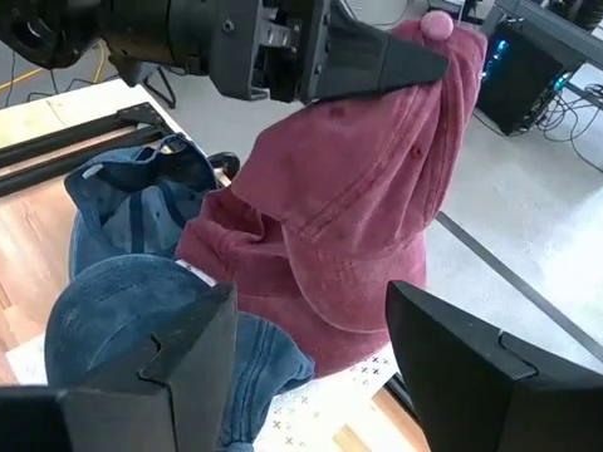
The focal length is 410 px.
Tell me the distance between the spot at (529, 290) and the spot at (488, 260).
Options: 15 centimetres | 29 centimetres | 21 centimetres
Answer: 21 centimetres
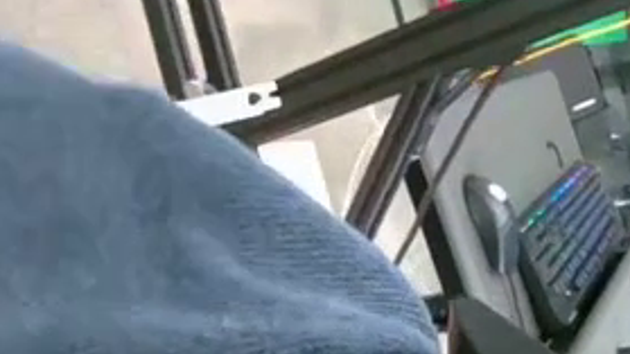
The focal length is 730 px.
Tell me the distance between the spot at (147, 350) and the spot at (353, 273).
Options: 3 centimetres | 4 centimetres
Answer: 3 centimetres
